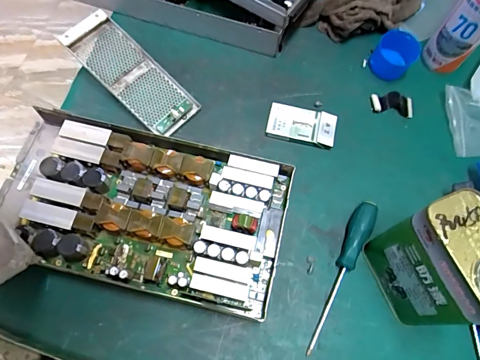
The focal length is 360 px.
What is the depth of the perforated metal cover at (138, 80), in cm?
56.1
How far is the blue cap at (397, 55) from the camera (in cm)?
60.4
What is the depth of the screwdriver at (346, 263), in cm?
47.4
